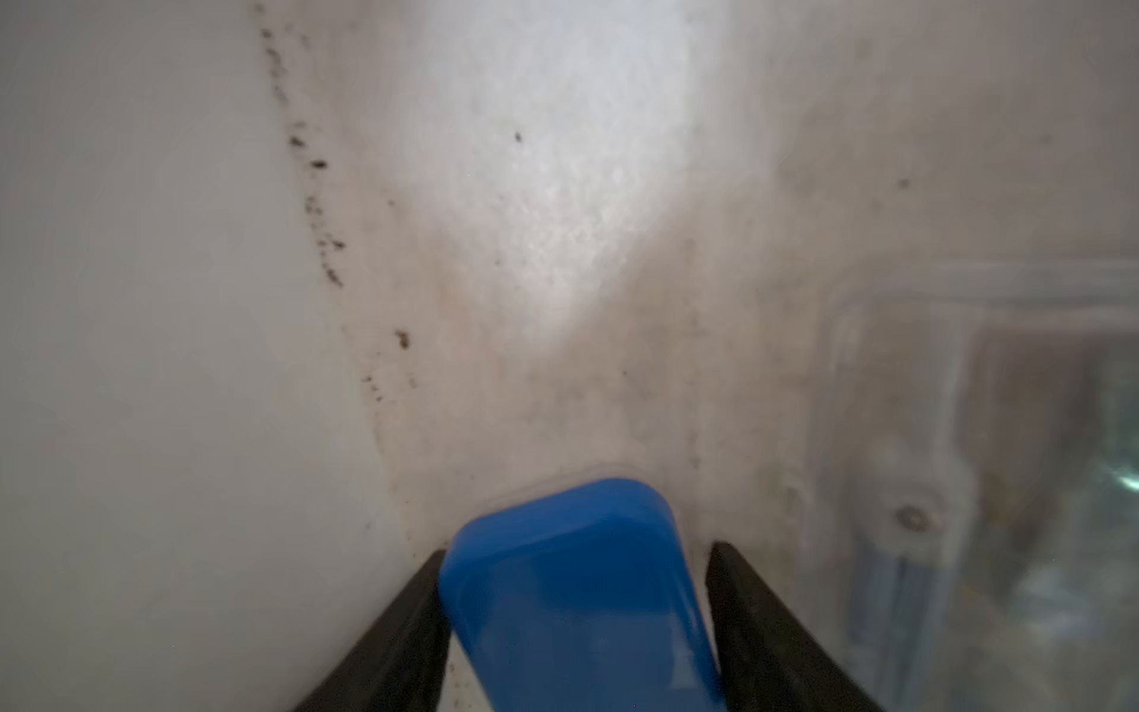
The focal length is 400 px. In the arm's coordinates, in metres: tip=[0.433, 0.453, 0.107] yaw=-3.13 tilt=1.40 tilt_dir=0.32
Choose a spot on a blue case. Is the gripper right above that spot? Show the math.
Blue case: at (567, 594)
Spot straight below the gripper: (702, 553)
Gap right in the picture ≈ 0.005 m (as if seen from straight overhead; perspective puts the point's pixel left of the landing spot)
Gap up in the picture ≈ 0.009 m (as if seen from straight overhead; perspective puts the point's pixel below the landing spot)
Picture right, in the arm's axes = (cos(yaw), sin(yaw)) = (cos(-3.13), sin(-3.13)) = (-1.000, -0.012)
Picture up, in the arm's axes = (-sin(yaw), cos(yaw)) = (0.012, -1.000)
Move = gap right × picture right + gap up × picture up = 0.005 × (-1.000, -0.012) + 0.009 × (0.012, -1.000) = (-0.005, -0.009) m
Target = tip + move = (0.433, 0.453) + (-0.005, -0.009) = (0.428, 0.444) m
Length of the move = √((-0.005)² + (-0.009)²) = 0.010 m
Lined up (within 0.02 m)? 0.010 < 0.02, so yes
